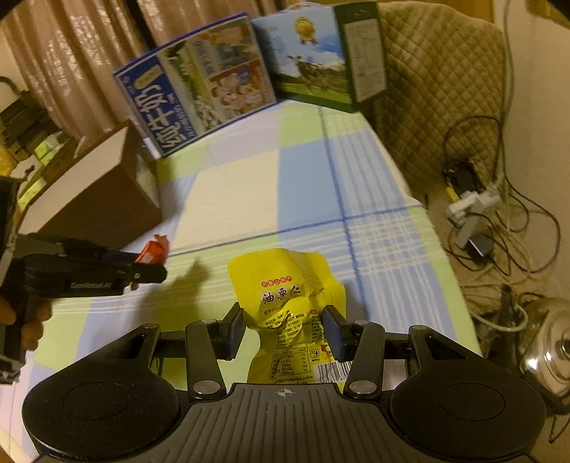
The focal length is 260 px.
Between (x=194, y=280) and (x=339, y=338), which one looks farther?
(x=194, y=280)

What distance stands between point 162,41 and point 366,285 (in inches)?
61.40

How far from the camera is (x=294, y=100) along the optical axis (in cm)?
51.4

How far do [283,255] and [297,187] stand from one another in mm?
208

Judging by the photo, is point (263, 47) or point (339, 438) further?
point (263, 47)

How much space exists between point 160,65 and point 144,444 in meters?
0.540

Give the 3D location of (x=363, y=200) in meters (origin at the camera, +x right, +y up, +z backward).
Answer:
(0.091, 0.053, -0.298)

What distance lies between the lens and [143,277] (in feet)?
0.716

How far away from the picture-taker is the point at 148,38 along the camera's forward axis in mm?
1007

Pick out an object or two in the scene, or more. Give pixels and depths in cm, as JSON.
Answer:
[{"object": "cow", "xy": [314, 61], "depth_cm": 38.6}, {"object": "yellow chestnut pouch", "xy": [289, 303], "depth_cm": 13.6}, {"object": "blue carton", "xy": [192, 86], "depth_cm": 42.7}]

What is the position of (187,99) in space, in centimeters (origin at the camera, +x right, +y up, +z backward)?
(-19.1, 29.0, -44.2)

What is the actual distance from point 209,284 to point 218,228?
0.267 ft

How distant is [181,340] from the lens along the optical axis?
0.088 m

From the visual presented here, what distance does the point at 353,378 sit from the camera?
0.202 ft

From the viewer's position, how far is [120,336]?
268 millimetres

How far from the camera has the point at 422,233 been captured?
0.250 meters

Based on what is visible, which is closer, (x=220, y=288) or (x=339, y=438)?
(x=339, y=438)

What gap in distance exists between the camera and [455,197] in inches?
23.31
